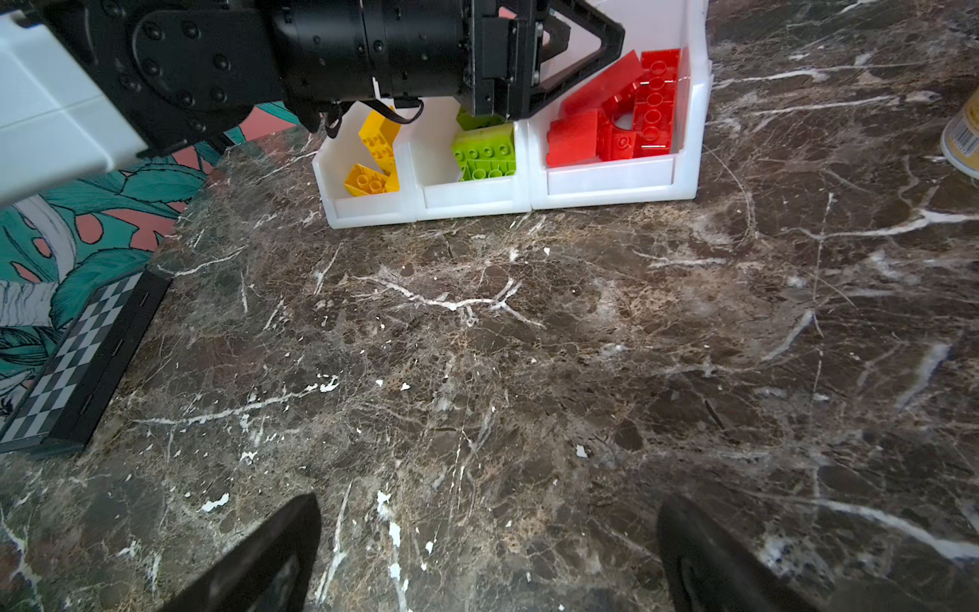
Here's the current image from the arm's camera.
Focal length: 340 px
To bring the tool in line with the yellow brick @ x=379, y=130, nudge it left.
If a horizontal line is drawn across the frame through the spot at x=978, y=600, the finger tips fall above it.
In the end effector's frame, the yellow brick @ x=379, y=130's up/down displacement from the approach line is 87 millimetres up.
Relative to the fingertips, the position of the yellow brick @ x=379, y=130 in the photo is higher.
